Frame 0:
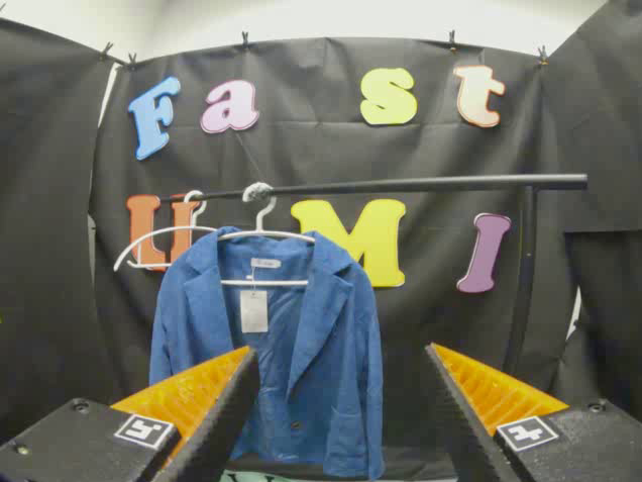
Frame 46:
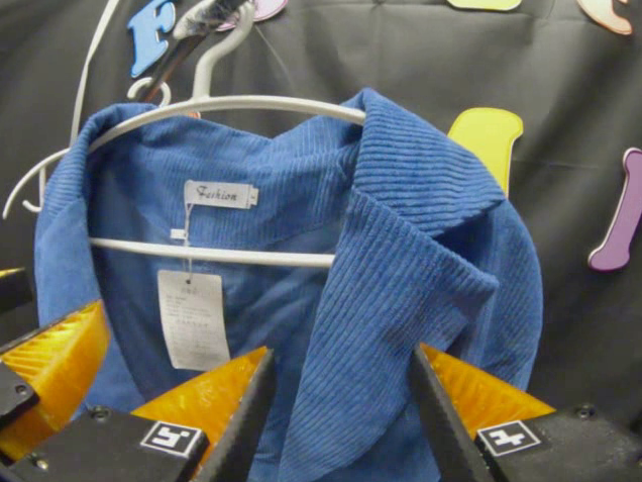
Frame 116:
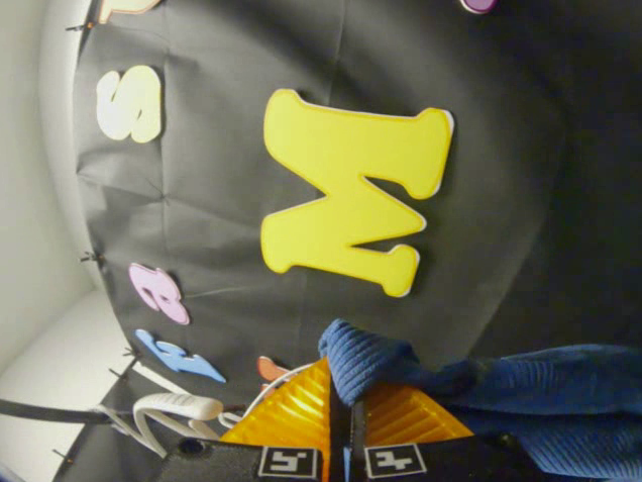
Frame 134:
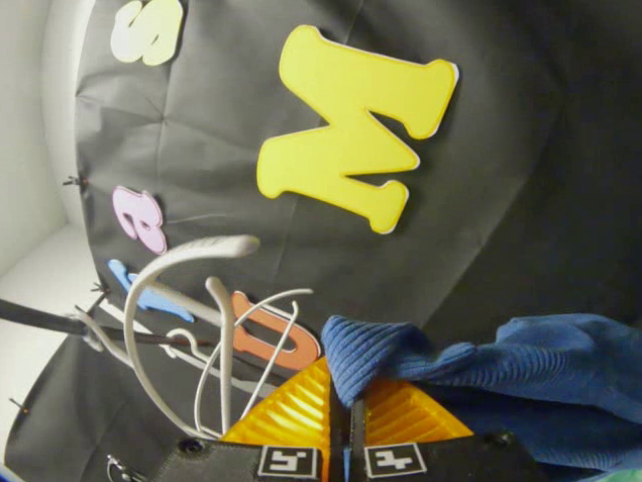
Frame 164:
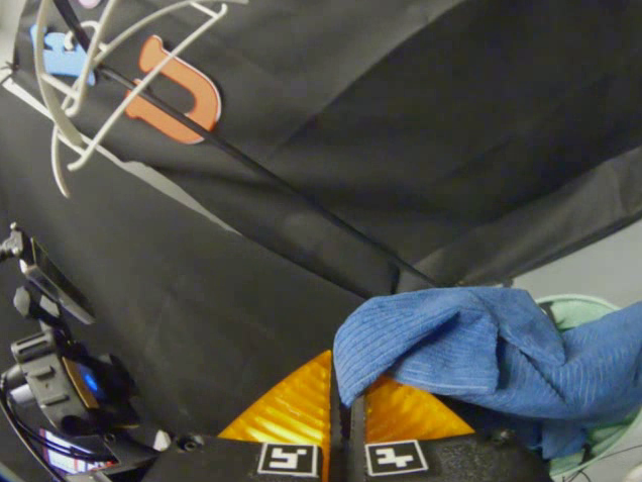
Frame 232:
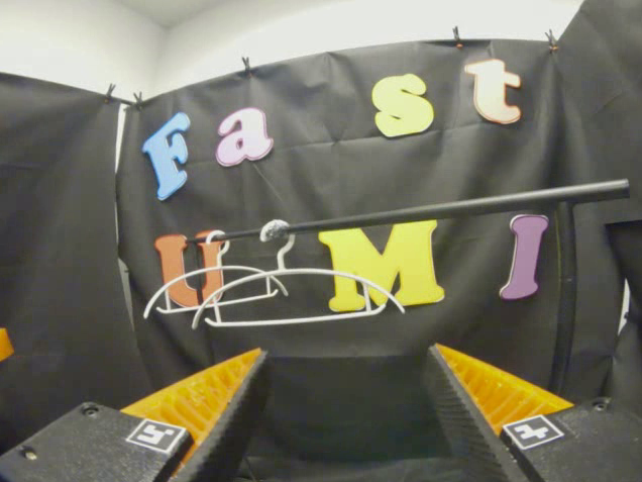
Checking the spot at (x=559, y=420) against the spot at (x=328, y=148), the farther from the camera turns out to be the spot at (x=328, y=148).
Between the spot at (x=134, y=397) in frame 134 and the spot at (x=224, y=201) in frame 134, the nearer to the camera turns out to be the spot at (x=224, y=201) in frame 134.
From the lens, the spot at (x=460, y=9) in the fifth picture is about 37 cm away.
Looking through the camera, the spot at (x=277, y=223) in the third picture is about 56 cm away.
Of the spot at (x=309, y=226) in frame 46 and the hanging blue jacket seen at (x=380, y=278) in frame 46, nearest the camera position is the hanging blue jacket seen at (x=380, y=278) in frame 46.
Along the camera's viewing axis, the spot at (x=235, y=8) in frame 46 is 14 cm out.
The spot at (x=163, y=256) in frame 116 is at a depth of 77 cm.
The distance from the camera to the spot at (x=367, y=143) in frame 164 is 66 cm.
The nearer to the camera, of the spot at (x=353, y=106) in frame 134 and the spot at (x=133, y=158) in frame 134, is the spot at (x=353, y=106) in frame 134.
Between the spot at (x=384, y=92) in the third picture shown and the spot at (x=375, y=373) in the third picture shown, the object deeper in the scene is the spot at (x=384, y=92) in the third picture shown.
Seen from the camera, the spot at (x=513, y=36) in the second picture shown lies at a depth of 46 cm.
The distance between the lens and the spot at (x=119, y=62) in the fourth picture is 60 cm.
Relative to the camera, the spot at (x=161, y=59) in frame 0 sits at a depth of 107 cm.
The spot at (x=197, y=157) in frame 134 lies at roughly 65 cm from the camera.
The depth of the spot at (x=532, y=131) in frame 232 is 86 cm.
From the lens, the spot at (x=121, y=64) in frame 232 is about 140 cm away.
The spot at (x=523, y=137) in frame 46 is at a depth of 48 cm.
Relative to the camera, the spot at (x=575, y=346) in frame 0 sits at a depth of 80 cm.
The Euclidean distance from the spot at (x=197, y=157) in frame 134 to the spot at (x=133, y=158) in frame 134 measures 24 cm.
